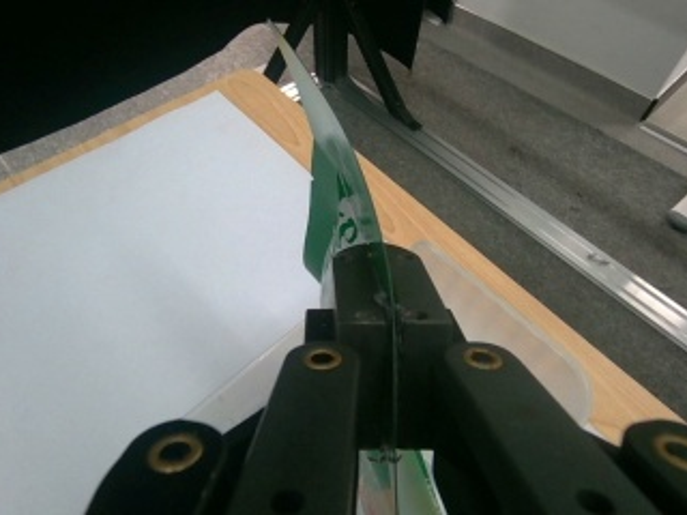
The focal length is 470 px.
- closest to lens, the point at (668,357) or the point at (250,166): point at (250,166)
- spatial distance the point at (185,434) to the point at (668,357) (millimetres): 1258
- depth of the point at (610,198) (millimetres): 1289
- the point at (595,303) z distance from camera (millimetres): 1126
